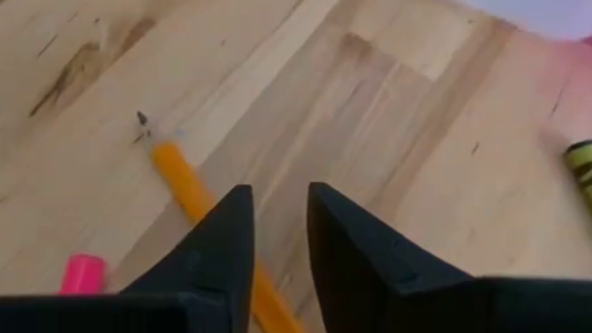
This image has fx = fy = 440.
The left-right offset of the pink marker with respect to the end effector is 4.9 cm to the left.
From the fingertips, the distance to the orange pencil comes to 2.2 cm.
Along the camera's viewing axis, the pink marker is 10.8 cm out.
